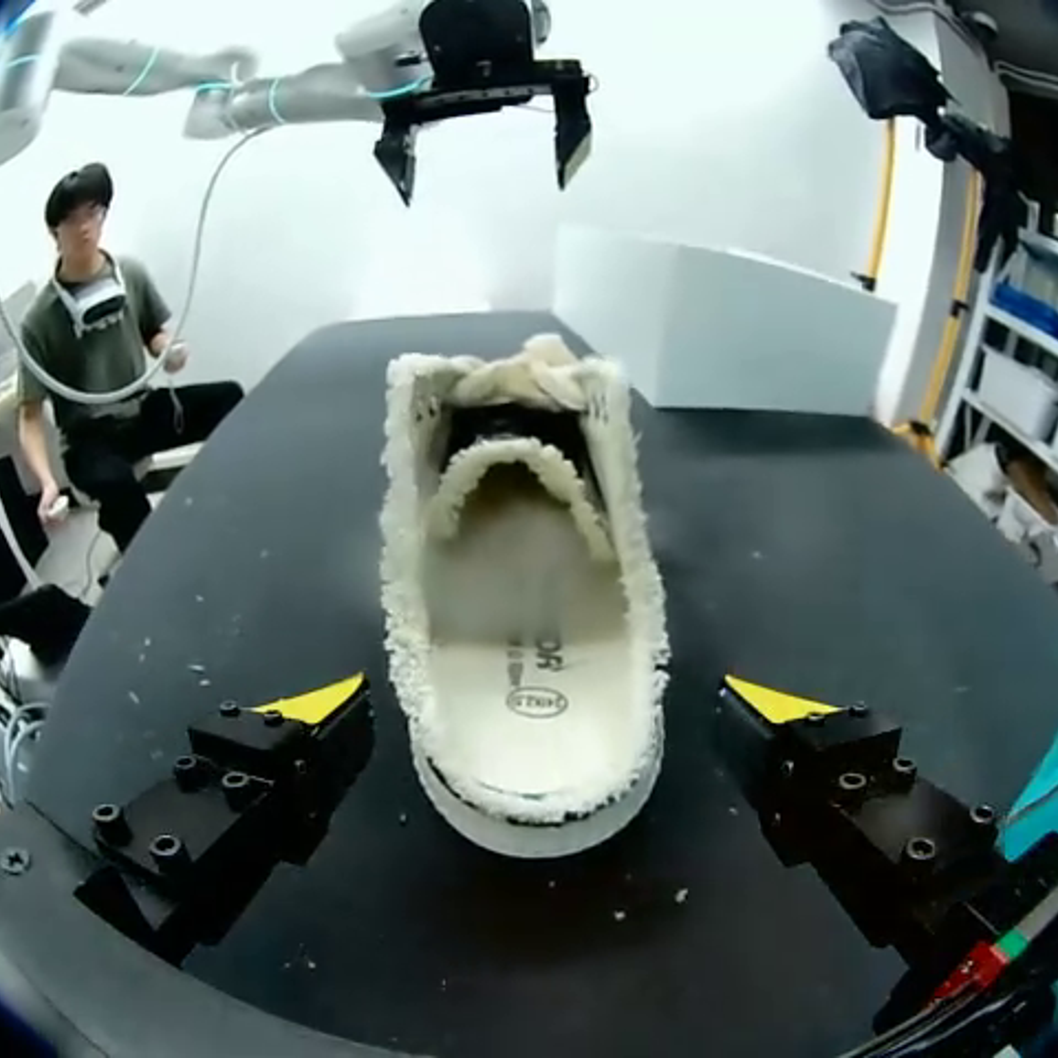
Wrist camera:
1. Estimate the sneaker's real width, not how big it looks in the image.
I'd say 7.4 centimetres.
